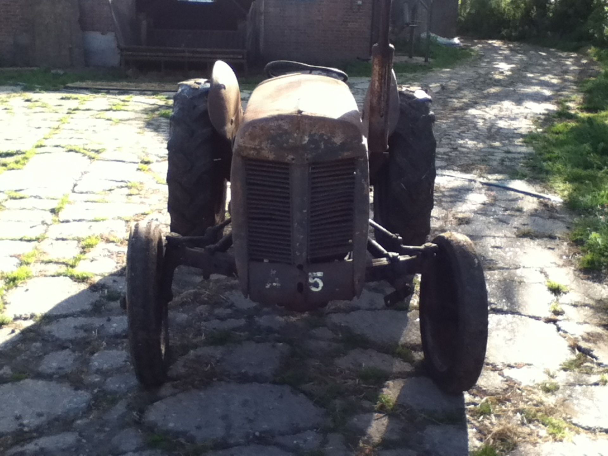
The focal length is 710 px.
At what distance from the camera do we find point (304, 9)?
14133 millimetres

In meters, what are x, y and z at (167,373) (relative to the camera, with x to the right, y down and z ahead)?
(-0.67, 0.71, 3.46)

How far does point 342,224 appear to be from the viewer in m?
3.23

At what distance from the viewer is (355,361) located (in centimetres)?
370

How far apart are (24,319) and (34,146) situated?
13.0 ft

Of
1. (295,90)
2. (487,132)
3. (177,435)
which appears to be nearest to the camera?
(177,435)

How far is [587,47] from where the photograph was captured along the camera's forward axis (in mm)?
18828

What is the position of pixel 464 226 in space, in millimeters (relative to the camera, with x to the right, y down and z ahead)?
(1256, -9, 5562)

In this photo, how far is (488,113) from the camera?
405 inches

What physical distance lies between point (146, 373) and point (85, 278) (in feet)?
4.87

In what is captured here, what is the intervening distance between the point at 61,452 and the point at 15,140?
5.58 m

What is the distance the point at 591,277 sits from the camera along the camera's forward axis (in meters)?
4.78

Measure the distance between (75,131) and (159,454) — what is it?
609 centimetres

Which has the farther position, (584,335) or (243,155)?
(584,335)

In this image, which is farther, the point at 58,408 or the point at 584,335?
the point at 584,335

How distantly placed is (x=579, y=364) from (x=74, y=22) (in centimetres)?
1209

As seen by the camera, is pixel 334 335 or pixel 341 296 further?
pixel 334 335

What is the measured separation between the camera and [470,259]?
129 inches

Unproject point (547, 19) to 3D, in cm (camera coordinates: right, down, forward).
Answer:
(752, -646, 2195)

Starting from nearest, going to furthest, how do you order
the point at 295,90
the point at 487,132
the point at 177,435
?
the point at 177,435
the point at 295,90
the point at 487,132

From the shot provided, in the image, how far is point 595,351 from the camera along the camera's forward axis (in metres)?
3.85

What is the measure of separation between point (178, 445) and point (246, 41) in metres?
10.6

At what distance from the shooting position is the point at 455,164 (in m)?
7.38
